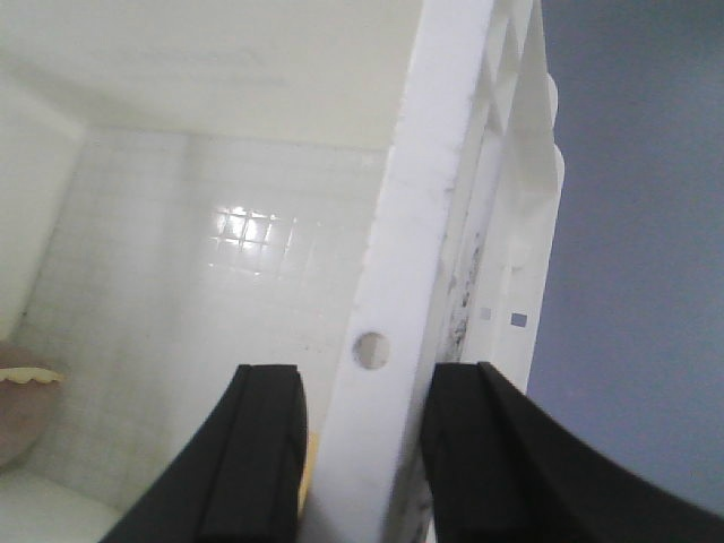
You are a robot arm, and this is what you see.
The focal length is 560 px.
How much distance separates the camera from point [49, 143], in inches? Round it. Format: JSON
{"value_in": 17}
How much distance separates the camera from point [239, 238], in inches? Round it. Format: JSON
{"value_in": 15}
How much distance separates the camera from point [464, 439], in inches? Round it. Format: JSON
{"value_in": 3}
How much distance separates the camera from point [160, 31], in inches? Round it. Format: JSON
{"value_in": 12}
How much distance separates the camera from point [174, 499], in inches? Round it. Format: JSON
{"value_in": 3}
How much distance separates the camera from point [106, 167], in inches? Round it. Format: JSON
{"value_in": 17}
